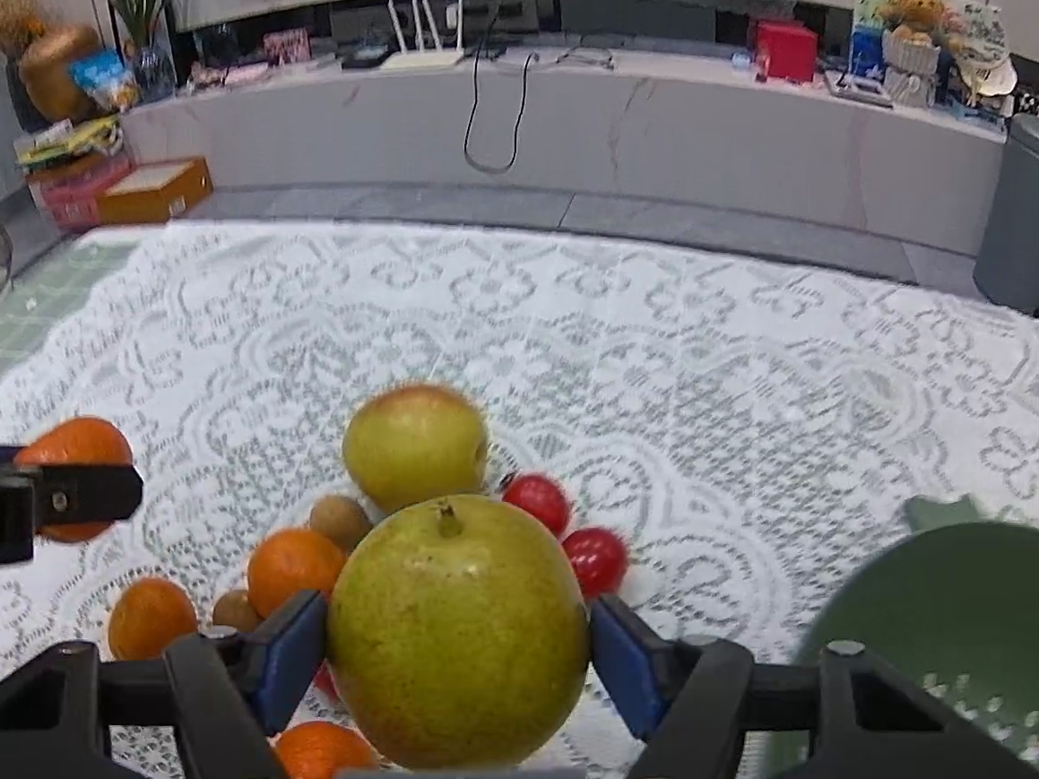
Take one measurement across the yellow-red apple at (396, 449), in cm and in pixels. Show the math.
Actual size ≈ 6.7 cm
Endpoints: (343, 462), (487, 427)
Size in pixels = √((487 - 343)² + (462 - 427)²) = 148 px
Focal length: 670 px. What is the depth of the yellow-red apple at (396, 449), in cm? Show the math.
Depth = focal length × actual size / size in pixels = 670 × 6.7 / 148 = 30.3 cm
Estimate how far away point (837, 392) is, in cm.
35.2
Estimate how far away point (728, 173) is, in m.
1.348
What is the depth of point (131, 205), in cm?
173.1
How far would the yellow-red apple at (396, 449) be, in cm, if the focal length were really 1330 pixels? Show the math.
Depth = focal length × actual size / size in pixels = 1330 × 6.7 / 148 = 60.2 cm
